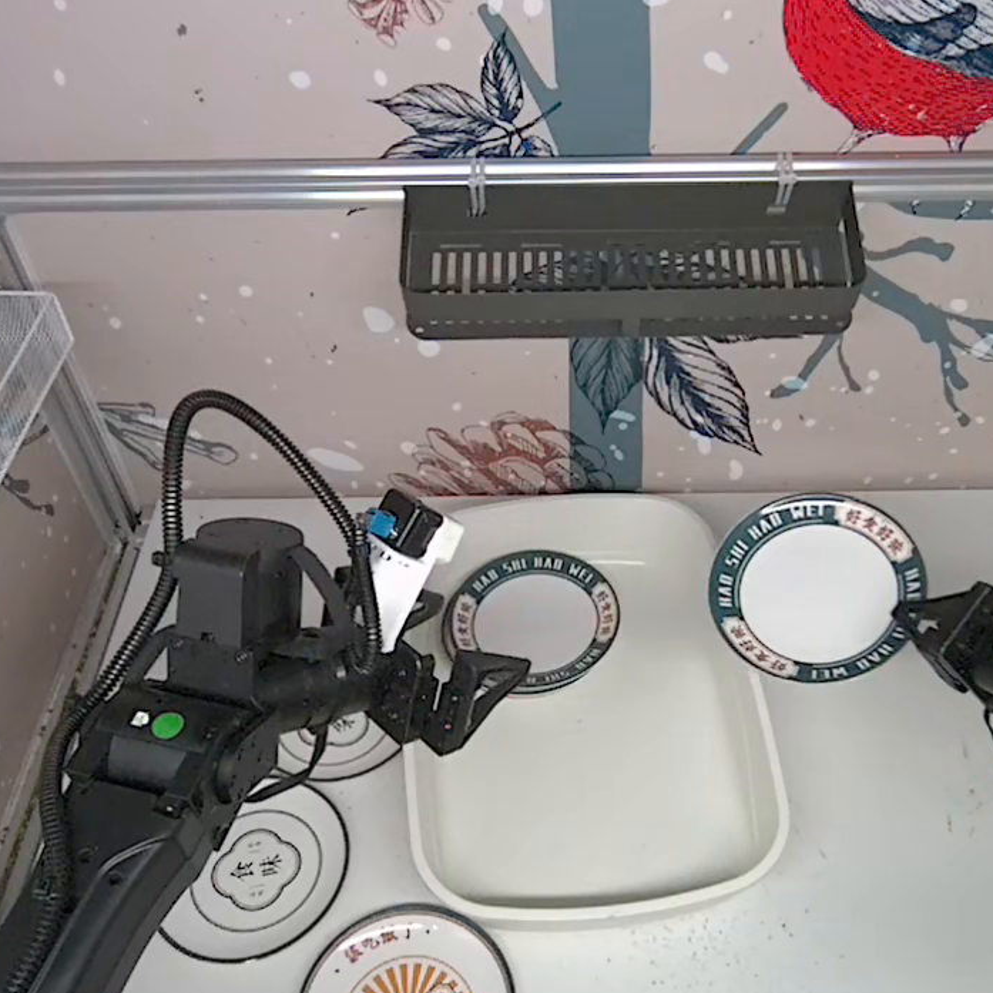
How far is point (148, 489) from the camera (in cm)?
125.5
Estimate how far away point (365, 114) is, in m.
0.923
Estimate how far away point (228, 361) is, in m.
1.125
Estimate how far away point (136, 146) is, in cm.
93.1
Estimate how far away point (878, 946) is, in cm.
89.6
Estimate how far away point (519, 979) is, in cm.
87.0
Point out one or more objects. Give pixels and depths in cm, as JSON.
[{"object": "black corrugated cable conduit", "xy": [17, 931], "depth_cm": 44.8}]
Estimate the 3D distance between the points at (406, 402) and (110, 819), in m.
0.761
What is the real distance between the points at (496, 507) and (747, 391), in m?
0.317
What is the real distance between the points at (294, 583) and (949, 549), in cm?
87.5
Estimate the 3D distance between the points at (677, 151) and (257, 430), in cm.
55.5
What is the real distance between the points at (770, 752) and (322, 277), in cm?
65.1
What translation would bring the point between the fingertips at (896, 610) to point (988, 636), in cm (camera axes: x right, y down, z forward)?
3.3, 1.7, -10.5
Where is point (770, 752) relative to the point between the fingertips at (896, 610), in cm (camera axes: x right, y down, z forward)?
-9.4, 12.7, 5.6
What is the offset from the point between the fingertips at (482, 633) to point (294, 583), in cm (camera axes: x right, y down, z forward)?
-9.1, -3.3, -15.7
